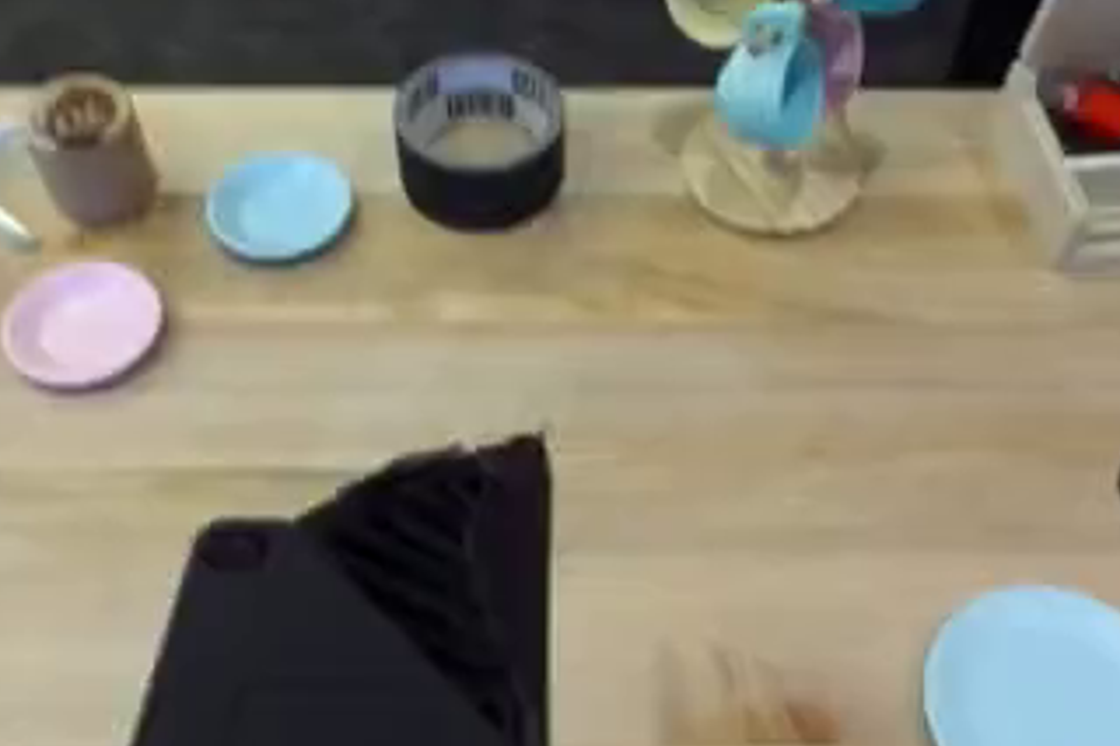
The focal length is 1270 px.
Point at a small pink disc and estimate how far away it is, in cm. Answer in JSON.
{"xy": [82, 323], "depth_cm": 66.3}
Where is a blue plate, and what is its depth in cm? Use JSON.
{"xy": [274, 215], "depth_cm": 71.1}
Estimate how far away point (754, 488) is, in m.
0.611
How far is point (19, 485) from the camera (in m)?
0.610
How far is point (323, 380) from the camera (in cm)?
64.8
